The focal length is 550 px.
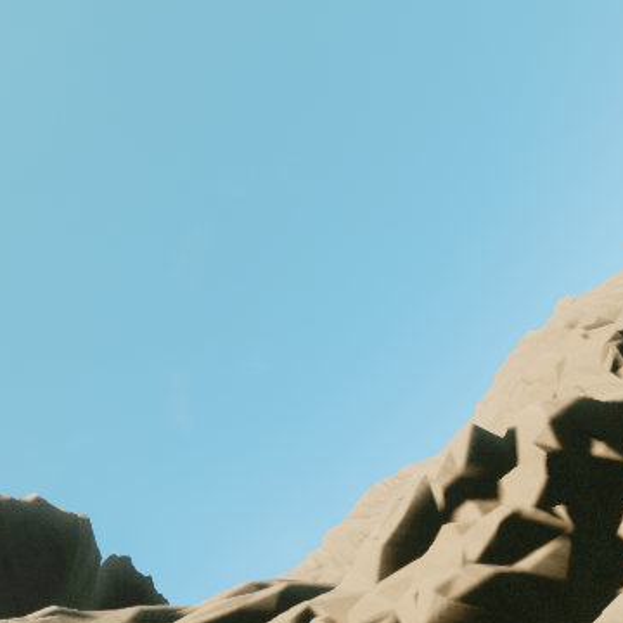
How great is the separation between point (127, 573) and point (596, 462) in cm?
5160

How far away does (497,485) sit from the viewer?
40.1 ft

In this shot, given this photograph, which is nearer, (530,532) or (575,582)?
(575,582)

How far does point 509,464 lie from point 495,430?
8.66 meters

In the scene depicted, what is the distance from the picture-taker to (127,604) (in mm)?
46095

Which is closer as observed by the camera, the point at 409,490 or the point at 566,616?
the point at 566,616

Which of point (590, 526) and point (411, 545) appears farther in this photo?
point (411, 545)

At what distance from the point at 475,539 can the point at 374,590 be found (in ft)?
7.97

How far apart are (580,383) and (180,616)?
13321 millimetres

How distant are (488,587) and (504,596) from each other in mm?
304

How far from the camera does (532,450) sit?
12177 millimetres

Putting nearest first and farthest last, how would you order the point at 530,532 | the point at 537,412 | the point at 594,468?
1. the point at 530,532
2. the point at 594,468
3. the point at 537,412

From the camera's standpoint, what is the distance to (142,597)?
46.8 meters

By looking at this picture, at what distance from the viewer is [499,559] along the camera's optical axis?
10.4 m

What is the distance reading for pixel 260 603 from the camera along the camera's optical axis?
42.0ft

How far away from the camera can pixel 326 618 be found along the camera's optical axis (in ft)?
36.0

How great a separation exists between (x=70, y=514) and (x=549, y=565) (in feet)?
156

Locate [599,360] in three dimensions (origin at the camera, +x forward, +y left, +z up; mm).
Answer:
(16964, -8893, -1661)

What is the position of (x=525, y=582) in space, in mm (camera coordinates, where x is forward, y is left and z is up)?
(9627, -4014, -5105)

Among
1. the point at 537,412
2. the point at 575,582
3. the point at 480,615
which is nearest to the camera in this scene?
the point at 480,615

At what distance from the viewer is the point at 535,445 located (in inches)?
487

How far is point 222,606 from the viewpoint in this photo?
12808 mm

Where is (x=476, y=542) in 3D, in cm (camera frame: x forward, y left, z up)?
(1067, -340, -478)
